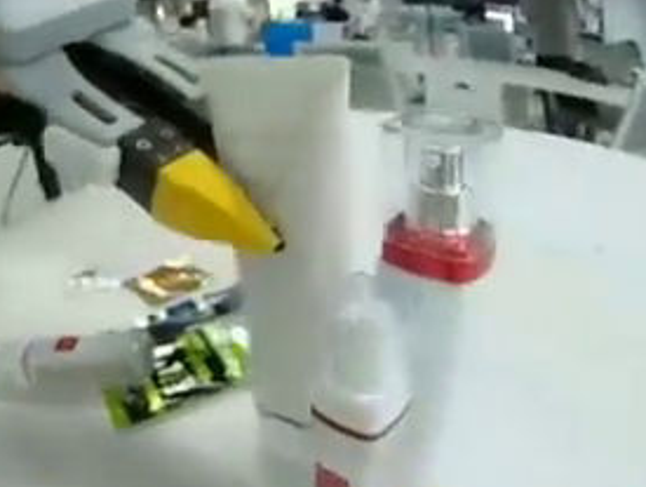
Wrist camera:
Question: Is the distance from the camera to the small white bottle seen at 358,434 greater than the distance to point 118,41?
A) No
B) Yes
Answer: A) No

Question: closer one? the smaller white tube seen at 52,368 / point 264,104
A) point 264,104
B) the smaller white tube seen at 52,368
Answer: A) point 264,104

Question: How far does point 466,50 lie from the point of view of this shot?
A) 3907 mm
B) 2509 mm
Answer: A) 3907 mm

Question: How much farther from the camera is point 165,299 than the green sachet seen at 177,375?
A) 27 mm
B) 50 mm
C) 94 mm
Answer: C) 94 mm

